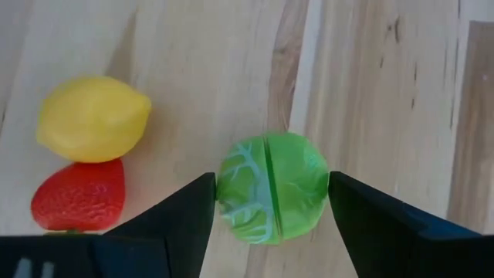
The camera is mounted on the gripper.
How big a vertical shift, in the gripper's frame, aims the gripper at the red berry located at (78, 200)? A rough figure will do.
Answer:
down 1 cm
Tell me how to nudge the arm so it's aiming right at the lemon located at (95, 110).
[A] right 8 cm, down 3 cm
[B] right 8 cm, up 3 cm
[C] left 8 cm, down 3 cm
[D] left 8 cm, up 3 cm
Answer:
[D] left 8 cm, up 3 cm
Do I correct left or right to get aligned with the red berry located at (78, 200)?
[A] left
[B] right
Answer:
[A] left
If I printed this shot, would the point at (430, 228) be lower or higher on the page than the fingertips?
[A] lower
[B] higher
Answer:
[A] lower
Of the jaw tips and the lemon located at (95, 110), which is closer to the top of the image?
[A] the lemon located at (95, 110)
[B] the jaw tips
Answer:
[A] the lemon located at (95, 110)
